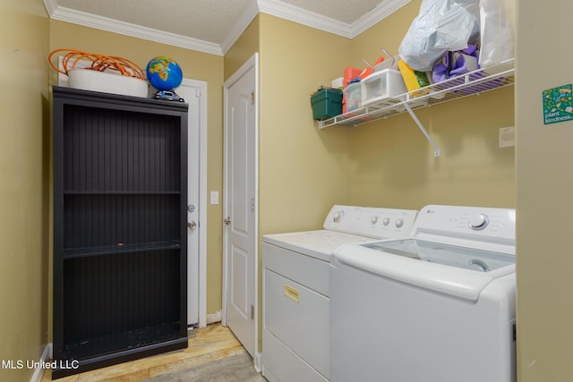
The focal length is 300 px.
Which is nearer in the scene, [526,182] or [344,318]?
[526,182]

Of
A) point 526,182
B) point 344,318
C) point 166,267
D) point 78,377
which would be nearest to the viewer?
point 526,182

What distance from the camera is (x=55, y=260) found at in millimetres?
1930

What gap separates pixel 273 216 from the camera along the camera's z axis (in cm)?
210

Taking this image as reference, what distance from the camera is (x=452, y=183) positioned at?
1.68 meters

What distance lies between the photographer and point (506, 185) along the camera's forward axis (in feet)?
4.72

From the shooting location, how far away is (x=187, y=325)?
95.4 inches

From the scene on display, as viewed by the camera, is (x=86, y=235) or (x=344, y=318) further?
(x=86, y=235)

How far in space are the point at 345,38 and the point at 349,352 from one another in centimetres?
222

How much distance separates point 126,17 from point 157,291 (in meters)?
2.16

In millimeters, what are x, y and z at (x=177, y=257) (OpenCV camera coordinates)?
(-916, 558, 2545)

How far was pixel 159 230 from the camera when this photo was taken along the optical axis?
98.0 inches

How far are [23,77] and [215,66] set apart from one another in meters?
1.48

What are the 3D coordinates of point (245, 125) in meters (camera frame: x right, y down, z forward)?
(-0.31, -0.49, 2.28)

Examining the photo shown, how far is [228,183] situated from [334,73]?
1252 mm

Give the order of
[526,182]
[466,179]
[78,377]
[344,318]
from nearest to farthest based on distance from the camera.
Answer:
[526,182] → [344,318] → [466,179] → [78,377]

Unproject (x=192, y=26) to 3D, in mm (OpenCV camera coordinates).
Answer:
(-741, -1305, 2395)

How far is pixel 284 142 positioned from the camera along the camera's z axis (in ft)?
7.02

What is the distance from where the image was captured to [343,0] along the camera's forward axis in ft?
6.69

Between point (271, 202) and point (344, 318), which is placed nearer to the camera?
point (344, 318)

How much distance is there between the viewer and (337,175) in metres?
2.36

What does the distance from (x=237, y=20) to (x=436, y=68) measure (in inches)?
61.4

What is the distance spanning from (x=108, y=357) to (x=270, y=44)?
7.89ft
